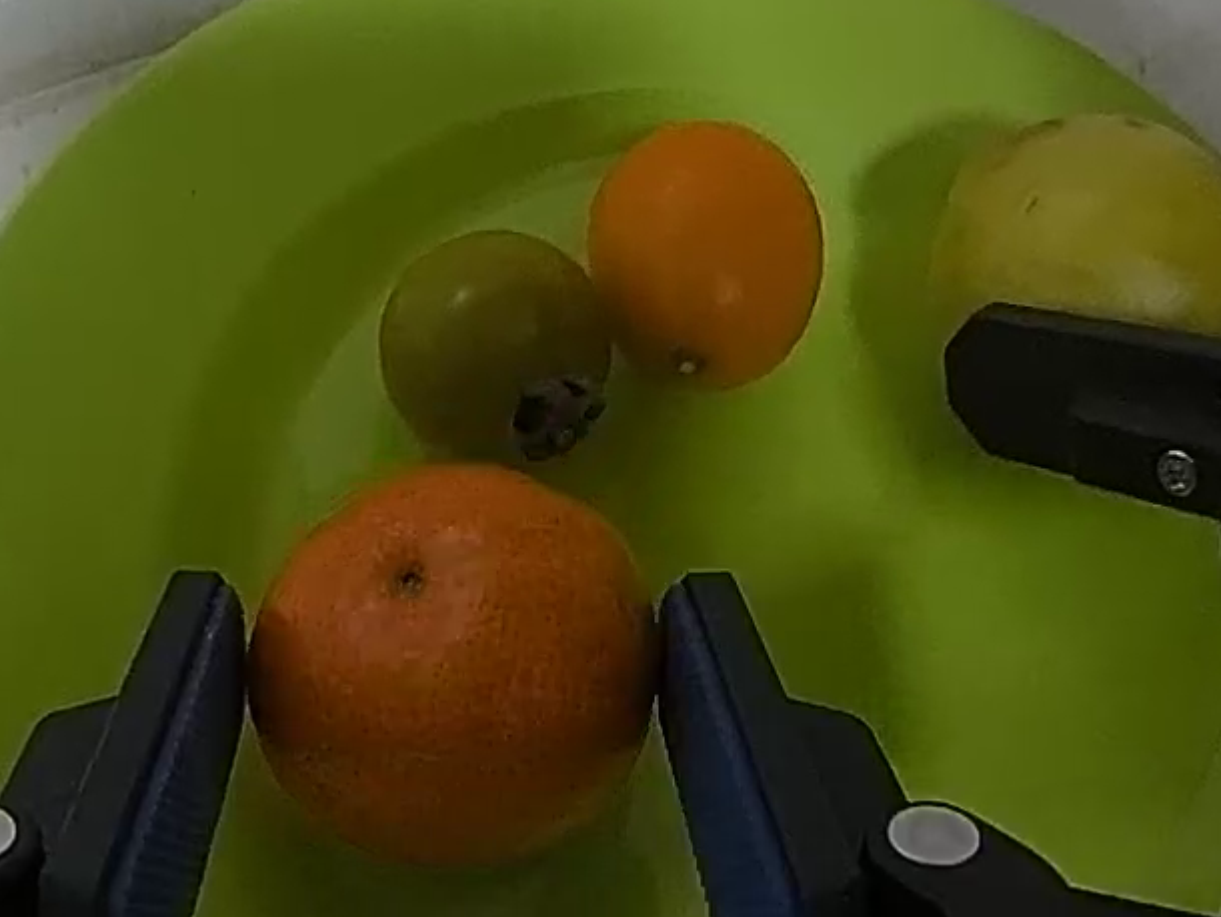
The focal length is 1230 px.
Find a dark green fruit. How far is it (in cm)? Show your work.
Location: (491, 341)
Edge pixels: (398, 418), (577, 264)
Size in pixels = √((577 − 398)² + (418 − 264)²) = 236 px
Real size ≈ 2.9 cm
Depth = focal length × real size ÷ size in pixels = 1230 × 2.9 ÷ 236 = 15.1 cm
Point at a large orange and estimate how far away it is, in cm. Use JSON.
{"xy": [451, 697], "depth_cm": 10.2}
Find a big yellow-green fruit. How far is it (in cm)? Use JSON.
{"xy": [1087, 207], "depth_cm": 13.5}
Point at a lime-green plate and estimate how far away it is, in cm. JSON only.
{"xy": [107, 337], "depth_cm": 15.2}
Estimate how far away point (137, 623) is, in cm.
13.7
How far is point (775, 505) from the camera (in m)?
0.162
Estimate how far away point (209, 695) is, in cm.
9.8
